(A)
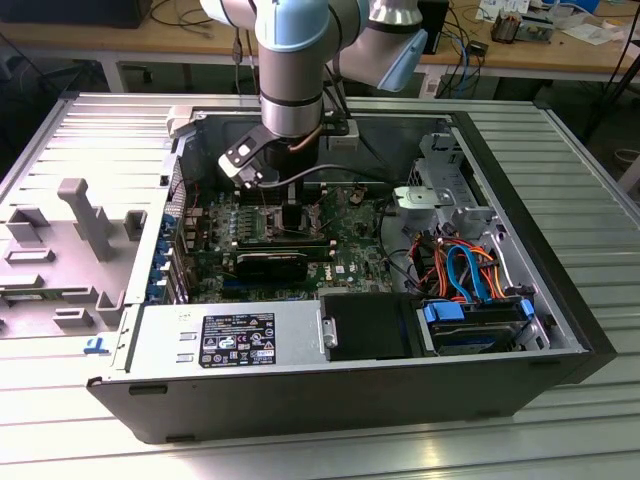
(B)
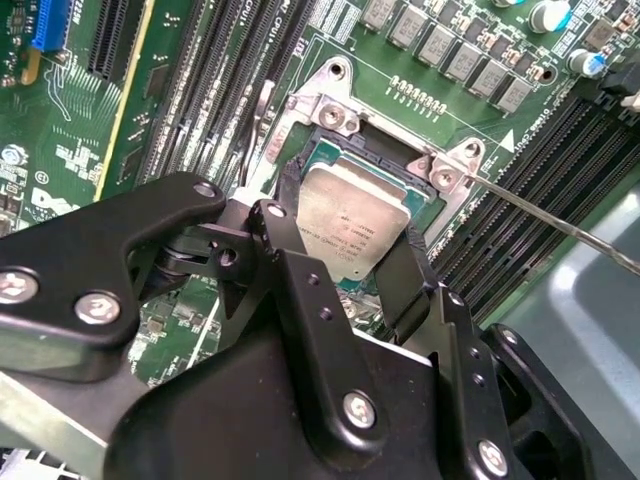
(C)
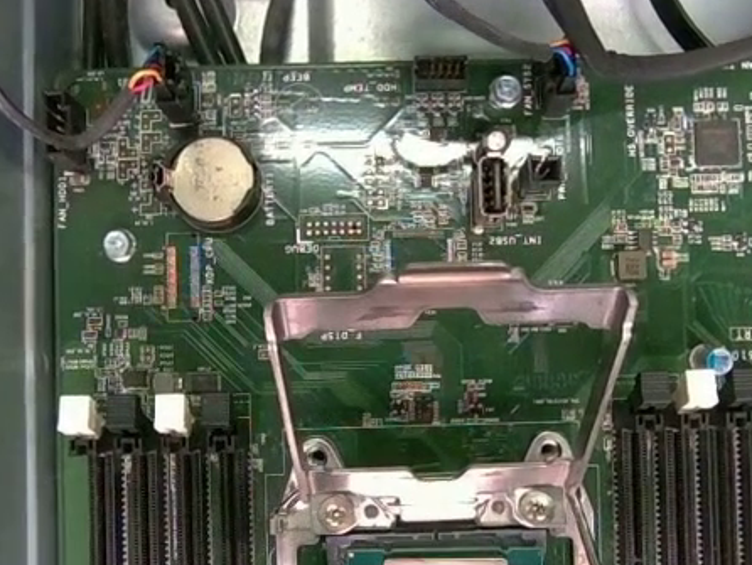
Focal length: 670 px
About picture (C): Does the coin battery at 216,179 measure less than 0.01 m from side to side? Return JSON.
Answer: {"answer": false}
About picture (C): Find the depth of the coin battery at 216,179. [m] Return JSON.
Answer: {"answer_m": 0.156}
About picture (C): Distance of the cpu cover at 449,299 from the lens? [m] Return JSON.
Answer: {"answer_m": 0.109}
